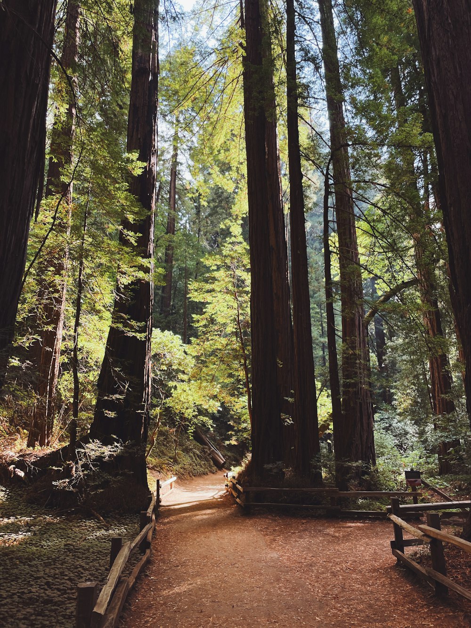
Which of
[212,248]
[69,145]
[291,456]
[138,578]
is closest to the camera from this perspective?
[138,578]

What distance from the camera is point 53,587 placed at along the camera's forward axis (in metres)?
4.12

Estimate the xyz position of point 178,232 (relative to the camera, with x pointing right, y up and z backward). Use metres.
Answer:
(-3.89, 5.55, -27.22)

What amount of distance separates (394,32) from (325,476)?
11.3 metres

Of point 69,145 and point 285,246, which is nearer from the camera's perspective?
point 69,145

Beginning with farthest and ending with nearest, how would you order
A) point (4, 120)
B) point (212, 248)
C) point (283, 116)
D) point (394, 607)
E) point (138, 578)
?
point (212, 248) > point (283, 116) > point (138, 578) > point (394, 607) > point (4, 120)

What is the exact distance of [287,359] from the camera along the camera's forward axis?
11.5 m

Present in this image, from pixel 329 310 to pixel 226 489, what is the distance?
7.58 metres

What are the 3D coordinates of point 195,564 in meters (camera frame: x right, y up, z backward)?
(-0.60, -3.72, -5.90)

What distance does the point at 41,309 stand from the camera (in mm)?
7340

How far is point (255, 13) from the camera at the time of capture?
11320 millimetres

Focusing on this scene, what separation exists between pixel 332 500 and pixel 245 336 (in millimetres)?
8714

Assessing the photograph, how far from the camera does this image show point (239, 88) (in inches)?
538

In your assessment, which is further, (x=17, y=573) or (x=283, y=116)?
(x=283, y=116)

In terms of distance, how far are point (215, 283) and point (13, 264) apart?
12096mm

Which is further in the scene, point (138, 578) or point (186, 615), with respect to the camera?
point (138, 578)

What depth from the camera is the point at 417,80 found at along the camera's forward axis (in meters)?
11.4

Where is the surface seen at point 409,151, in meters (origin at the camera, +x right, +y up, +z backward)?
(3.78, 3.54, -8.66)

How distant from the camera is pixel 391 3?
8.46m

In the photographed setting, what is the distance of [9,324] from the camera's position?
273cm

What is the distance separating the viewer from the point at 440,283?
400 inches

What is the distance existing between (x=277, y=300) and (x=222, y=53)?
8.34m

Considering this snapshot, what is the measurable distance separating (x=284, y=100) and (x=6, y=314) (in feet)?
42.1
